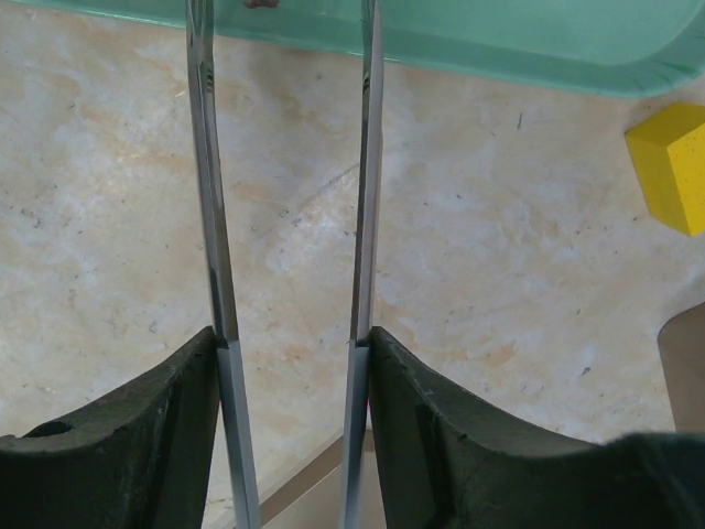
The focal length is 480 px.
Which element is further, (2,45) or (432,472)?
(2,45)

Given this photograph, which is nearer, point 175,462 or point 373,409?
point 175,462

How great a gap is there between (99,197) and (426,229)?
0.146 meters

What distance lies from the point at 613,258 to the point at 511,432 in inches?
8.38

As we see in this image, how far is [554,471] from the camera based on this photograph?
4.5 cm

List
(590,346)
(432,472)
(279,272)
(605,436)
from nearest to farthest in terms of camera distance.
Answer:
(432,472) → (279,272) → (590,346) → (605,436)

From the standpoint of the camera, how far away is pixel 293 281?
22.6 cm

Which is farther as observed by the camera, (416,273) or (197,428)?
(416,273)

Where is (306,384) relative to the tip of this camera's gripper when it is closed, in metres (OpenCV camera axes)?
(-0.007, 0.043, 0.108)

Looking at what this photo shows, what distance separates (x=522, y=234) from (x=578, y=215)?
2.8 cm

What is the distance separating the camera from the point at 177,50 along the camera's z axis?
173mm

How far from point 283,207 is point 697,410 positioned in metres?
0.260

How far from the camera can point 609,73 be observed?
0.199 metres

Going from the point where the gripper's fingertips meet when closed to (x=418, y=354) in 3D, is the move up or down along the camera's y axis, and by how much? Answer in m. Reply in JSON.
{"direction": "down", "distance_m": 0.027}

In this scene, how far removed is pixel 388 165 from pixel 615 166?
10.7cm

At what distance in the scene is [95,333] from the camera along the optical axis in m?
0.220

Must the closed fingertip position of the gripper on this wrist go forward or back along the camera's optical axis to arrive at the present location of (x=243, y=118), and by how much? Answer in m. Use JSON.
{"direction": "forward", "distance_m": 0.041}

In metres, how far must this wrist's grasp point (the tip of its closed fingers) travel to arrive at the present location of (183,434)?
0.059

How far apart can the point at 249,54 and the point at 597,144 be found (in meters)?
0.157

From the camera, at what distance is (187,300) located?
0.220 meters

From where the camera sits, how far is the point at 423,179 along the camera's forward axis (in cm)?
21.5

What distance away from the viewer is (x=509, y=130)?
8.35 inches

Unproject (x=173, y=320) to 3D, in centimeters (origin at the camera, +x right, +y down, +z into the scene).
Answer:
(-8.7, 2.7, 22.4)

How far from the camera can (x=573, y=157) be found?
0.734 feet

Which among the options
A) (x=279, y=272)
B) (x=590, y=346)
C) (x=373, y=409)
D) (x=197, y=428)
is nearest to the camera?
(x=197, y=428)

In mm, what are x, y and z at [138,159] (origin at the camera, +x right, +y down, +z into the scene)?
(-88, -43, 188)

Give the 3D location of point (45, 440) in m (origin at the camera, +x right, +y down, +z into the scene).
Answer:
(-0.039, 0.022, 0.057)
